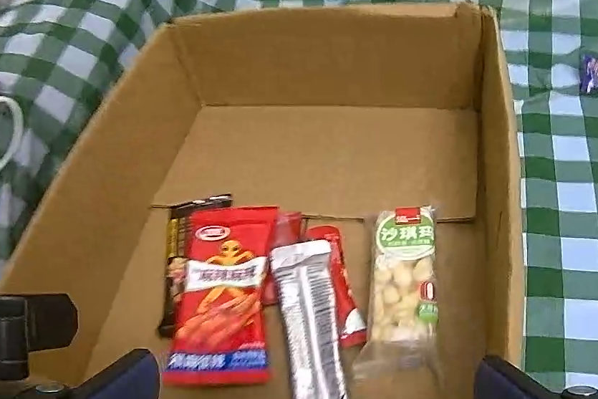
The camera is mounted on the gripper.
Question: If a vertical line swept across the image from right to left, which would it hit last: the green-topped nut bar seen at x=406, y=298 or the red snack pack seen at x=222, y=298?
Answer: The red snack pack

Question: Which side of the green-topped nut bar seen at x=406, y=298, left or right from the camera's view, can a gripper come in from sideways with no risk of bumping the red snack pack seen at x=222, y=298?
Answer: Right

